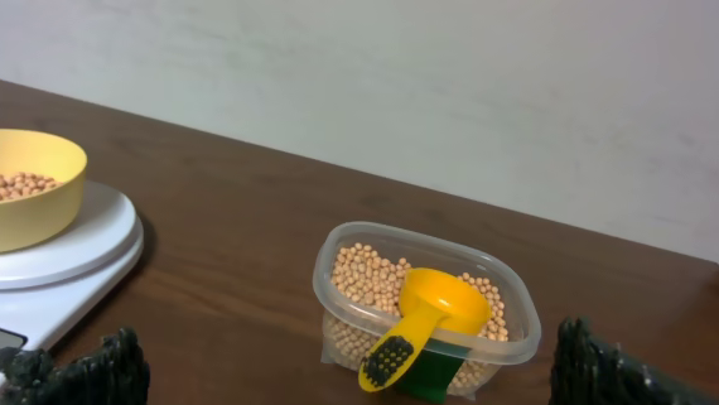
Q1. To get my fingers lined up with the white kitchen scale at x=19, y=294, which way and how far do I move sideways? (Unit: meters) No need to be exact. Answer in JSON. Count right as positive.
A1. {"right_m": -0.22}

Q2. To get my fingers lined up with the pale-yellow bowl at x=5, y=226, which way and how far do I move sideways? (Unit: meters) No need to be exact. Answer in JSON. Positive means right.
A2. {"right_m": -0.21}

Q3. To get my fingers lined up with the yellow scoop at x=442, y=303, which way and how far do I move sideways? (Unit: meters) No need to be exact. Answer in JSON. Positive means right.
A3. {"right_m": 0.07}

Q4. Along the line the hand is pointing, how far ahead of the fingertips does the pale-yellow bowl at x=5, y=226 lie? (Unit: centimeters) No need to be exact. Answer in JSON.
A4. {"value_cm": 16}

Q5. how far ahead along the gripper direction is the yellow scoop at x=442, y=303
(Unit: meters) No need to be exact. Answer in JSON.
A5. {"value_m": 0.17}

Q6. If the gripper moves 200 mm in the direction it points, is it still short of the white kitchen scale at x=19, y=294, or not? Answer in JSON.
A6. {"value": false}

